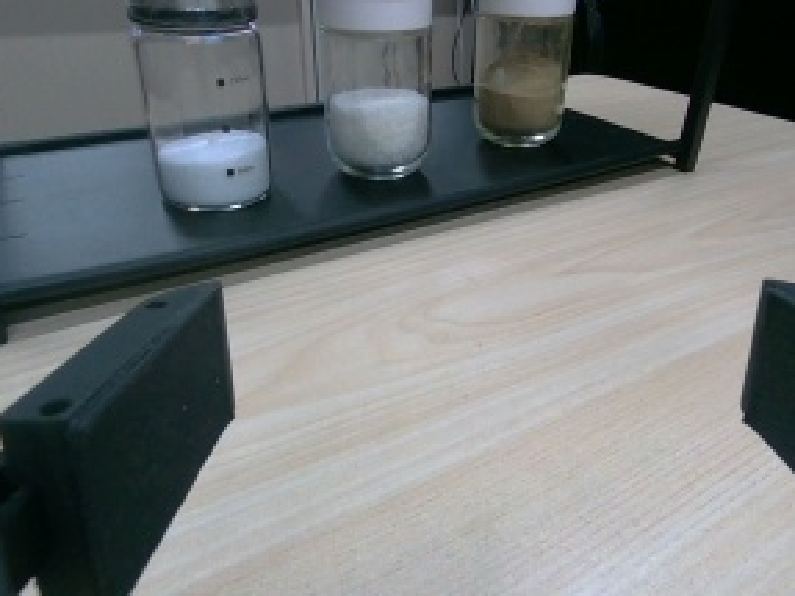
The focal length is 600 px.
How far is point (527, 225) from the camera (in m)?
0.32
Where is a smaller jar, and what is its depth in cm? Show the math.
Position in the image: (189, 4)
Endpoints: (145, 94), (260, 78)
Apparent size = √((260 − 145)² + (94 − 78)²) = 116 px
True size ≈ 5.2 cm
Depth = focal length × true size / apparent size = 600 × 5.2 / 116 = 26.9 cm
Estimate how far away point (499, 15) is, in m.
0.35
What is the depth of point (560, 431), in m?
0.18
